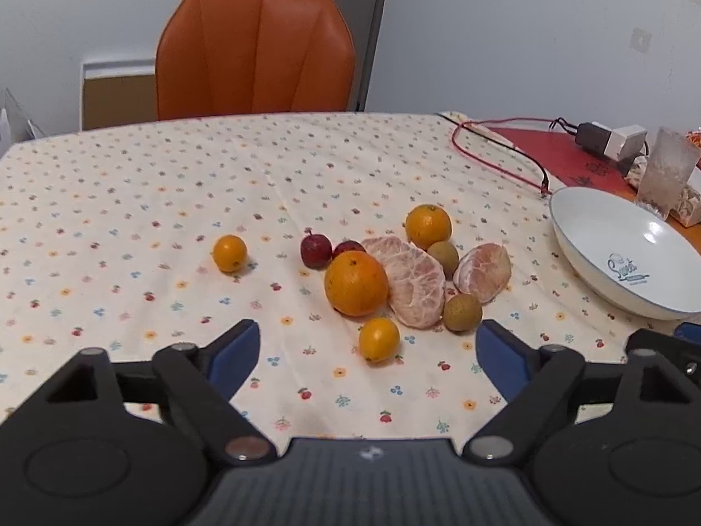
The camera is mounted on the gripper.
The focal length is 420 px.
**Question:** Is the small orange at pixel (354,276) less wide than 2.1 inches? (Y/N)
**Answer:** Y

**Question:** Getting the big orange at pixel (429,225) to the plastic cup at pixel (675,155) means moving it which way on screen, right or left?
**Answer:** Right

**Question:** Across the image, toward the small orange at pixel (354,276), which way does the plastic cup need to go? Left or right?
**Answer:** Left

